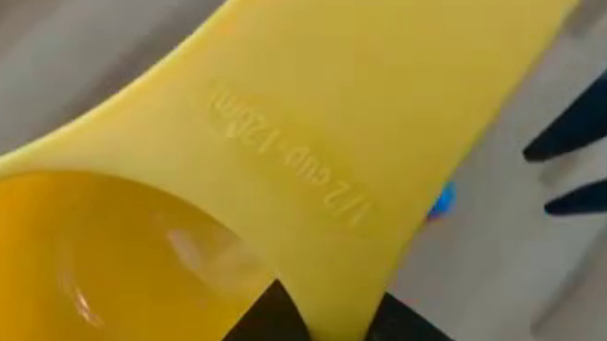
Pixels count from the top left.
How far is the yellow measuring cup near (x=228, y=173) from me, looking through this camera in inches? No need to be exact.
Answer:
Looks like 3 in.
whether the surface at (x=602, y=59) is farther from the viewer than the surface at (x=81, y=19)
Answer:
Yep.
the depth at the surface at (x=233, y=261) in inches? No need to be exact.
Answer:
Around 5 in.
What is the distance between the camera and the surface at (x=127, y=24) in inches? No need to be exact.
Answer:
Estimated at 9 in.
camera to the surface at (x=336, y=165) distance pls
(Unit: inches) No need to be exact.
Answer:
Close to 3 in.
